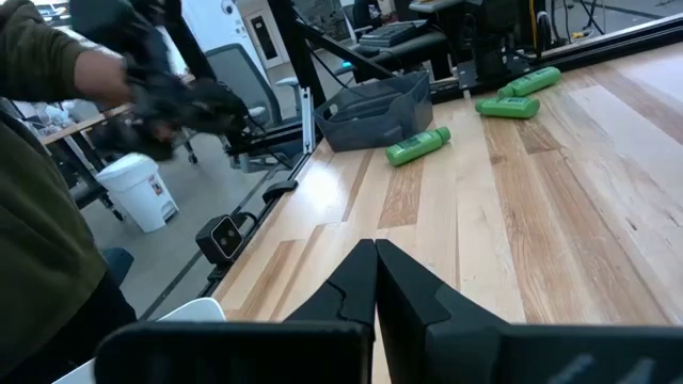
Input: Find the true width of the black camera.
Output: Maybe 2.0 inches.
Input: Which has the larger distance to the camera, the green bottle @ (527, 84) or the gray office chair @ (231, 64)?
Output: The gray office chair is the more distant one.
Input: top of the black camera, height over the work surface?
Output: Its top is 2.1 inches up.
